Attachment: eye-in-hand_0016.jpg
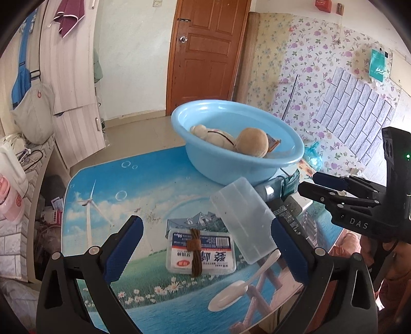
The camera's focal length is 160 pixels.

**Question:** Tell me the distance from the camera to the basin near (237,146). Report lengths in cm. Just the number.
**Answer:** 19.8

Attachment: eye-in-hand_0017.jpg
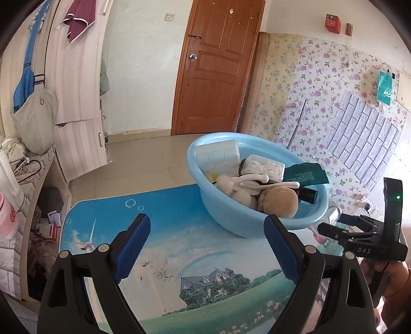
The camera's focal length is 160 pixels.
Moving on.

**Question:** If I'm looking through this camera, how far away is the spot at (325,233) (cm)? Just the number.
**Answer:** 16.2

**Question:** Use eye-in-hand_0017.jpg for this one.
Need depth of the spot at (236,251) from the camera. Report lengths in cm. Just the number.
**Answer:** 21.1

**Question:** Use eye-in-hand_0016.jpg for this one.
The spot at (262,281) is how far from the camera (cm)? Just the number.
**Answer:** 15.7

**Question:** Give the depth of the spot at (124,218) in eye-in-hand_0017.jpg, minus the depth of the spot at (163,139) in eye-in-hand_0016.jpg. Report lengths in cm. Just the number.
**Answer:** -110.1

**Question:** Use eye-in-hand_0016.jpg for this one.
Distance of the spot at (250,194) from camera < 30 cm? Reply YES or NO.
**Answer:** YES.

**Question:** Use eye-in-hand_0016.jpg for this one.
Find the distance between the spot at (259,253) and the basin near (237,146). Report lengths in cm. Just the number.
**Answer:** 13.5

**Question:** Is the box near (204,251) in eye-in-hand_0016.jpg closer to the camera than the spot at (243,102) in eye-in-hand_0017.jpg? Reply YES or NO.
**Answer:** YES.

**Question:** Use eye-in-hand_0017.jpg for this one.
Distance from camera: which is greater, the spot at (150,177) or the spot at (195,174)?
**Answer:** spot at (150,177)

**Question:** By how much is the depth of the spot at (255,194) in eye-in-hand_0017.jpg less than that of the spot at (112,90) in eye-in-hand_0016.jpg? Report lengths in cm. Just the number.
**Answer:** 97.4

